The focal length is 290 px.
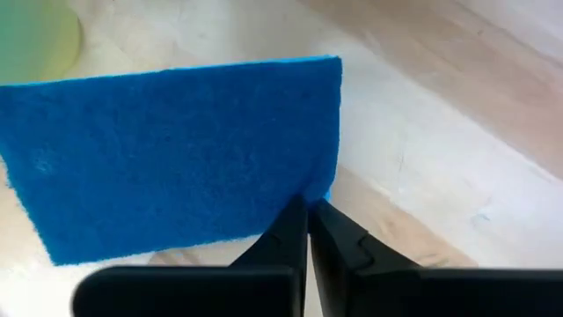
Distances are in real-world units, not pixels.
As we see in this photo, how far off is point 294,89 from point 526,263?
11.1 cm

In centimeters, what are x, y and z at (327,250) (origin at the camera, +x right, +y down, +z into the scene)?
(1.2, 2.4, 7.5)

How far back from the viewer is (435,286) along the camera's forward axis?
0.034 metres

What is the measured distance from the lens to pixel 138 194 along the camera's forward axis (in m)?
0.105

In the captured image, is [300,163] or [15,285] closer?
[300,163]

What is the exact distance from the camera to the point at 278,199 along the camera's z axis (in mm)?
111

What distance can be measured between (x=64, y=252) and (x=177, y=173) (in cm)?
5.3

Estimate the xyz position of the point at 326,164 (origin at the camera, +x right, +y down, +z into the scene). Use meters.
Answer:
(0.017, 0.001, 0.109)

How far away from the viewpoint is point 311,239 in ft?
0.300

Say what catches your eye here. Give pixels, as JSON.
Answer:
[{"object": "blue sponge", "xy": [176, 154]}, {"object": "tabletop", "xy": [422, 167]}]

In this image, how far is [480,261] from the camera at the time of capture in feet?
0.366

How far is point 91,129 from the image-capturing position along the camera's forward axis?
0.098m

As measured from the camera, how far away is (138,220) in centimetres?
10.8

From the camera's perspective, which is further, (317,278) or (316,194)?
(316,194)

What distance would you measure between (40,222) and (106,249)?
2.4 cm

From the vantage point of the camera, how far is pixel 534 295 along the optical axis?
35 millimetres

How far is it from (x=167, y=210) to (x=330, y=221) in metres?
0.063

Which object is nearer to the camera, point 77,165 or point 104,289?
point 104,289
